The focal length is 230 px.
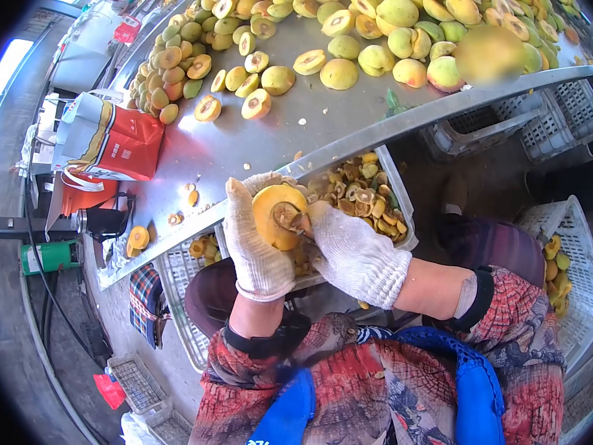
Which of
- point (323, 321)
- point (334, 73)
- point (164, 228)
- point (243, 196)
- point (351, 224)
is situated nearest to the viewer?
point (243, 196)

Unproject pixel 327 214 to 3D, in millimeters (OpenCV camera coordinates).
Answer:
(30, -7, 220)

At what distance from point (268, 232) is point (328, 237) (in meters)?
0.061

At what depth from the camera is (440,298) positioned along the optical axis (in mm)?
172

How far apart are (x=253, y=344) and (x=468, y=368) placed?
0.763 ft

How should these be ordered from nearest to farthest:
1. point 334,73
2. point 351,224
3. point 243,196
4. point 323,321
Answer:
1. point 243,196
2. point 351,224
3. point 334,73
4. point 323,321

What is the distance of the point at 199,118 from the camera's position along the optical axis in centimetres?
40.1

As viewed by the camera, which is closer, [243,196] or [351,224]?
[243,196]

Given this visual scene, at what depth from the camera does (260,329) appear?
0.236 meters

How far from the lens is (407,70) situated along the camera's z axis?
0.858 feet

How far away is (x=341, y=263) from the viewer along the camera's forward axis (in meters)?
0.212

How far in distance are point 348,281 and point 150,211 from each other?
21.99 inches

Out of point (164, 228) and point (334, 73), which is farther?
point (164, 228)

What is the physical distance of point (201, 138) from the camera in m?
0.449

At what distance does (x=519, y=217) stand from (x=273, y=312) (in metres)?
0.771

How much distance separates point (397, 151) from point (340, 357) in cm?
61.9

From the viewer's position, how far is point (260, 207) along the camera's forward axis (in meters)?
0.218

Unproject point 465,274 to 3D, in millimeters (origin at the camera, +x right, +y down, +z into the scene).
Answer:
(174, 55, 183)

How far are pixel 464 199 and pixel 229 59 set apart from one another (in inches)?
30.37

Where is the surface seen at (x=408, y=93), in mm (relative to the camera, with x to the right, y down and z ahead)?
(175, -207, 286)

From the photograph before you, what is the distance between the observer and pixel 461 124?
556mm

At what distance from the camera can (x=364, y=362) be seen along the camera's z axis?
0.716 feet

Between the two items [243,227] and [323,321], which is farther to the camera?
[323,321]
